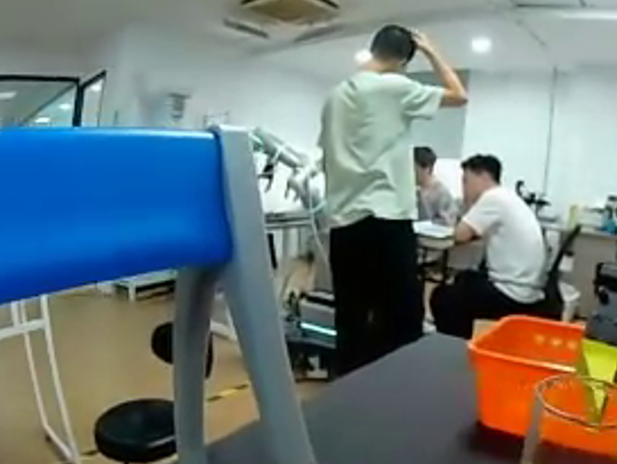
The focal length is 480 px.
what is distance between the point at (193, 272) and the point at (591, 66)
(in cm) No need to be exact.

Straight line: 551 cm.

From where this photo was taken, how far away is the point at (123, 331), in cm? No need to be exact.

The camera is 334 cm from the point at (123, 331).

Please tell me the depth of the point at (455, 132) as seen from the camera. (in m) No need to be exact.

It's roughly 5.62 m from the lens.

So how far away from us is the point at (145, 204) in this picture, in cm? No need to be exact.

Roughly 22 cm from the viewpoint.

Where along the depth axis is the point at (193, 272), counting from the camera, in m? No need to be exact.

0.28 m, roughly.

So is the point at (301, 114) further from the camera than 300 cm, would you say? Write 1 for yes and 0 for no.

1

